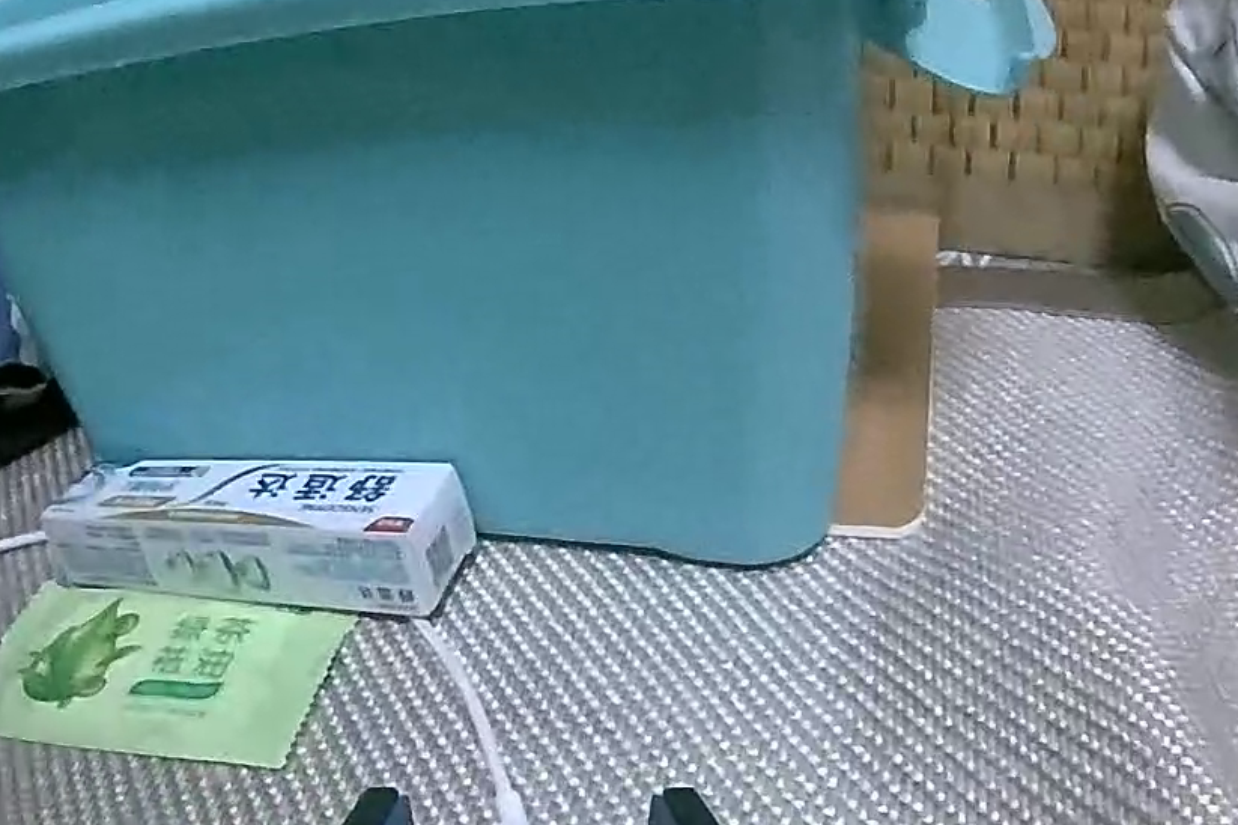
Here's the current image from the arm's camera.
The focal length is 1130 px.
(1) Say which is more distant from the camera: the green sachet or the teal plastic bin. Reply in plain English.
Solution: Farther: the green sachet
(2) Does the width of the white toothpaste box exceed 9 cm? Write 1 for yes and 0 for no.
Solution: 0
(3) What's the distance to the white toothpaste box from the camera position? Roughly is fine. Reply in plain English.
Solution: 27 cm.
